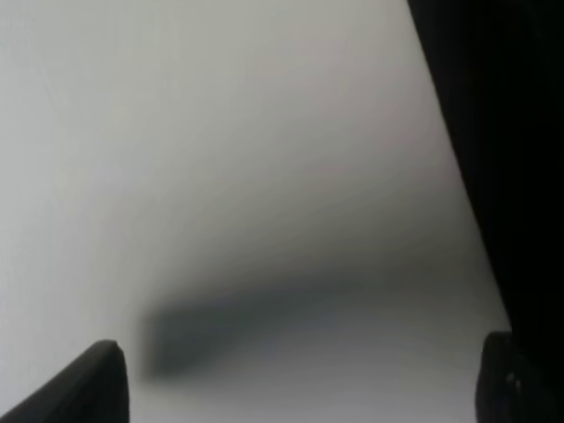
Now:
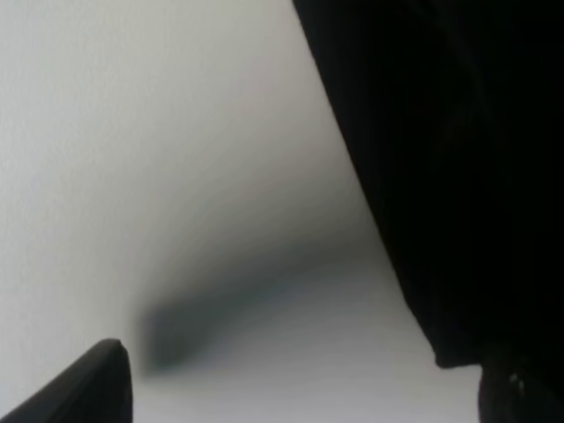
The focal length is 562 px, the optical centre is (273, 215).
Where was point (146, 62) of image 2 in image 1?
[233, 157]
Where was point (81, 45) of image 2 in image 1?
[178, 142]
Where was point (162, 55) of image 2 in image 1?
[247, 152]
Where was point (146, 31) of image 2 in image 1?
[235, 132]
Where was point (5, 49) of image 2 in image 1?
[113, 143]
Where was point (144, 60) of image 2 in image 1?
[232, 156]
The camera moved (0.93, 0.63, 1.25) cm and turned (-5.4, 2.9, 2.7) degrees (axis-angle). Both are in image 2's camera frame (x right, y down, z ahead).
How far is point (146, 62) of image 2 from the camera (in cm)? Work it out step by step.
Same point in image 1: (233, 157)
Lens distortion: small
With the camera's turn undone = (233, 157) rotated by (5.4, -2.9, -2.7) degrees = (199, 105)
Disparity in x = 199 - 146 = 53 px
Pixels from centre = 199 - 273 = -74 px
Depth = (focal length * move right - pixels from centre * move ahead) / disparity = (562 * 0.93 - (-74) * 1.25) / 53 = (522.66 - (-92.5)) / 53 = 615.16 / 53 = 11.6 cm
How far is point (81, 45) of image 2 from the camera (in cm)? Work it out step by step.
Same point in image 1: (178, 142)
Lens distortion: small
With the camera's turn undone = (178, 142) rotated by (5.4, -2.9, -2.7) degrees = (142, 92)
Disparity in x = 142 - 81 = 61 px
Pixels from centre = 142 - 273 = -131 px
Depth = (focal length * move right - pixels from centre * move ahead) / disparity = (562 * 0.93 - (-131) * 1.25) / 61 = (522.66 - (-163.75)) / 61 = 686.41 / 61 = 11.3 cm
